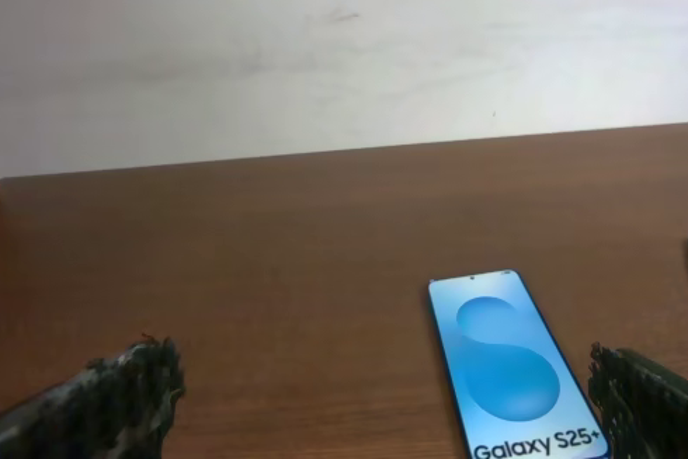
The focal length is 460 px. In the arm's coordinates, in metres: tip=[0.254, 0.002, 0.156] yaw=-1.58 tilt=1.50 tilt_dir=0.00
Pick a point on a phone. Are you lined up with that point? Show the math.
Phone: at (527, 416)
Spot straight below the gripper: below the image
Offset right in the image ≈ 0.061 m
Offset up in the image ≈ 0.099 m
Image right, in the arm's axes = (cos(yaw), sin(yaw)) = (cos(-1.58), sin(-1.58)) = (-0.009, -1.000)
Image up, in the arm's axes = (-sin(yaw), cos(yaw)) = (1.000, -0.009)
Move = offset right × image right + offset up × image up = 0.061 × (-0.009, -1.000) + 0.099 × (1.000, -0.009) = (0.098, -0.062) m
Goal = tip + move = (0.254, 0.002) + (0.098, -0.062) = (0.352, -0.060) m
Length of the move = √(0.098² + (-0.062)²) = 0.116 m
Lined up (within 0.02 m)? 0.116 ≥ 0.02, so no
